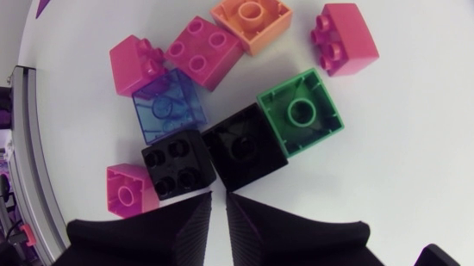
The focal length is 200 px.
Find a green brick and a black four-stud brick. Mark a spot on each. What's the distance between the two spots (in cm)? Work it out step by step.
Green brick: pixel (300, 112), depth ≈ 9.2 cm
Black four-stud brick: pixel (177, 163), depth ≈ 9.9 cm
Gap across the image ≈ 6.7 cm
Depth gap = 9.9 - 9.2 = 0.7 cm
Straight-line distance = √(gap across the image² + depth gap²) = √(6.7² + 0.7²) = 6.7 cm
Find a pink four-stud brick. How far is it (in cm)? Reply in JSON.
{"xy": [203, 52], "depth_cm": 9.2}
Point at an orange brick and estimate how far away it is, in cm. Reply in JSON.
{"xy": [250, 15], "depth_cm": 9.0}
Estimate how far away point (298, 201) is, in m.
0.10
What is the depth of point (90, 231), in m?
0.04
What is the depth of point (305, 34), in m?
0.10
